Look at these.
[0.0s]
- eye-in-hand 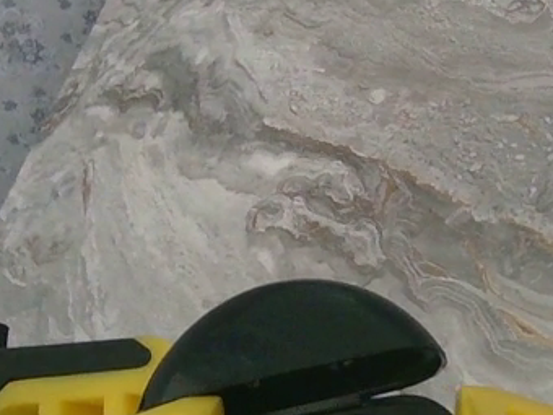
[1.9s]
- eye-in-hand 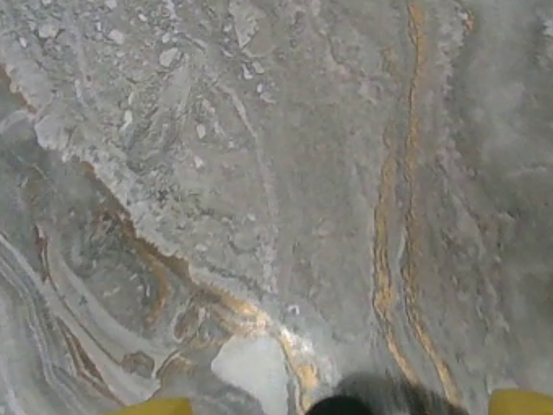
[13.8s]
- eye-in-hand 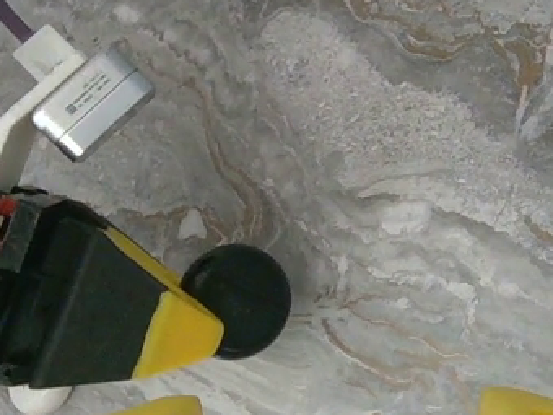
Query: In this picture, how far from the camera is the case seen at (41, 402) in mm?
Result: Roughly 390 mm from the viewpoint.
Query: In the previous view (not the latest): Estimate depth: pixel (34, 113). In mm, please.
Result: 166 mm or so.
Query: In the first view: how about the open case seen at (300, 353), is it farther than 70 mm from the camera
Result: Yes.
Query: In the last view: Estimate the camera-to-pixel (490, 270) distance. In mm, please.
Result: 253 mm from the camera.
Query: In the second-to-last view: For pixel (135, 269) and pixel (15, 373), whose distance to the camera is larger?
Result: Pixel (15, 373) lies farther out.
